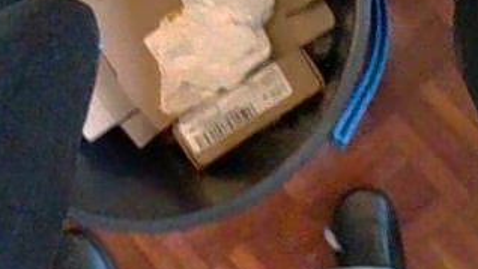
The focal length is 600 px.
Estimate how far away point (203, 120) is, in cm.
48.7
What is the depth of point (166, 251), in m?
0.664
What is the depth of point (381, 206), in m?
0.622
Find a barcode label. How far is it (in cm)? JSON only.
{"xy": [212, 122], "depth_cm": 48.6}
